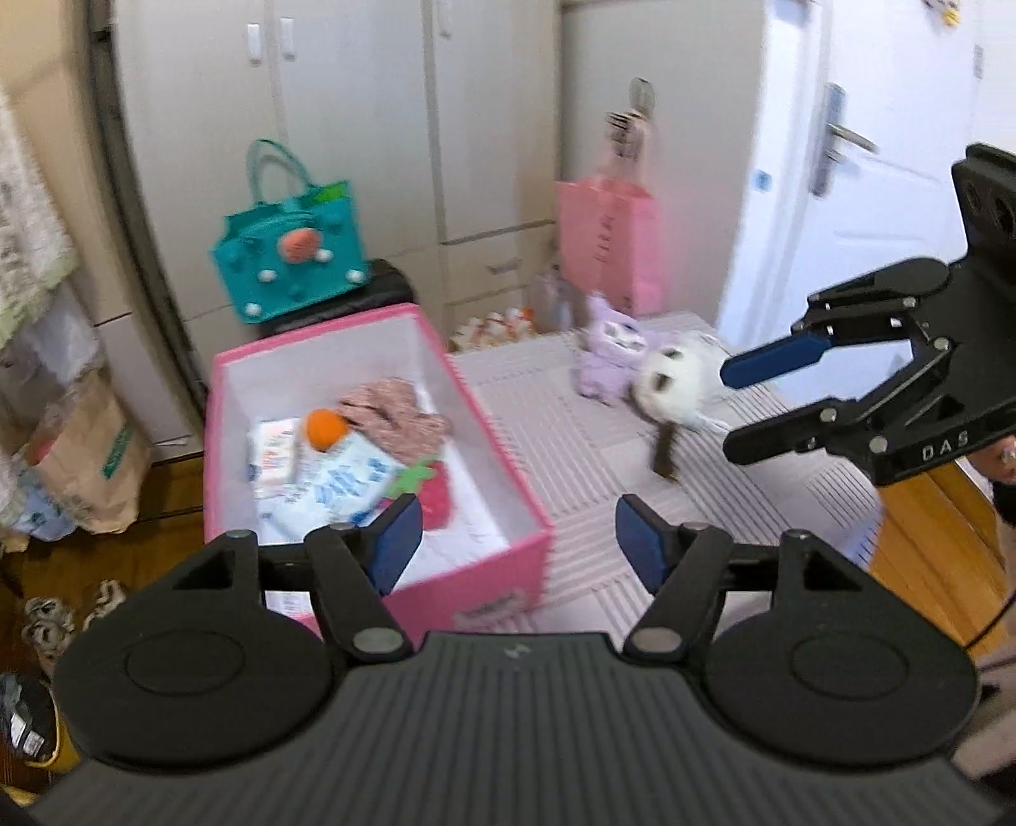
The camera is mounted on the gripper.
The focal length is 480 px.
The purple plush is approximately 63mm in width.
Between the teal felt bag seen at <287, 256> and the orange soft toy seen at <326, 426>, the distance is 529mm.
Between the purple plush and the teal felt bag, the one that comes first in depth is the purple plush.
